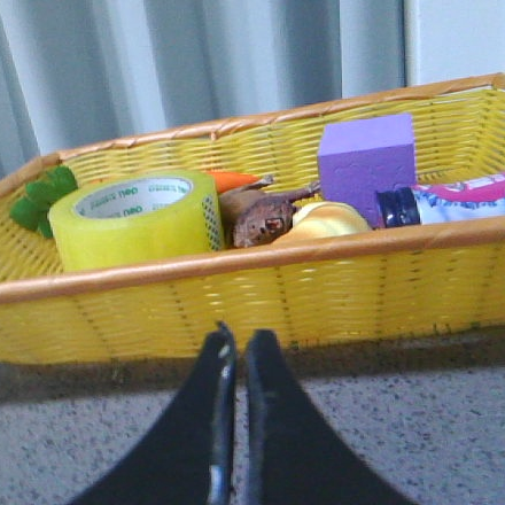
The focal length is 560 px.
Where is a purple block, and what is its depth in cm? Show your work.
Pixel: (364, 155)
Edge pixels: (320, 178), (414, 166)
Size in pixels = sqrt((414 - 320)**2 + (178 - 166)**2) = 95 px
True size ~ 5.8 cm
Depth = focal length * true size / size in pixels = 560 * 5.8 / 95 = 34.2 cm
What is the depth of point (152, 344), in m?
0.272
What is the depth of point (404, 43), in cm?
65.9
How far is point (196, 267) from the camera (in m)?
0.223
